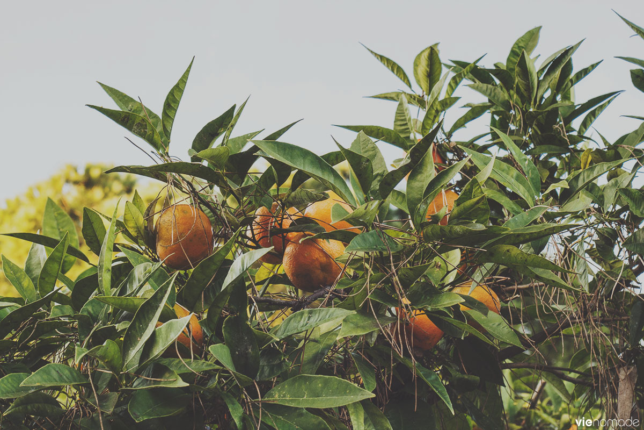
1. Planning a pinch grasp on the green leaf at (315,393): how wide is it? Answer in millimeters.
~34 millimeters
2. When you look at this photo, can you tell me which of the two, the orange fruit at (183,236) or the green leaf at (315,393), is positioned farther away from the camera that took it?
the orange fruit
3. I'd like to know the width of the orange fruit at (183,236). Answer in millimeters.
~70 millimeters
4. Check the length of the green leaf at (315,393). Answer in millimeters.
~114 millimeters
